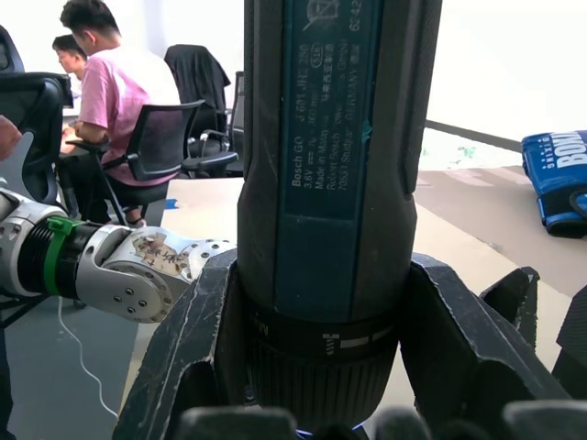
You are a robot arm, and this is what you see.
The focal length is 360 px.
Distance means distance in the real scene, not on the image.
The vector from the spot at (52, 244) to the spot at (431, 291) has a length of 26.4 centimetres.
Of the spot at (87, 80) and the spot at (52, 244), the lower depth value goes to the spot at (52, 244).
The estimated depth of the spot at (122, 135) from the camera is 145.9 centimetres.
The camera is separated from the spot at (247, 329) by 7.9 centimetres.
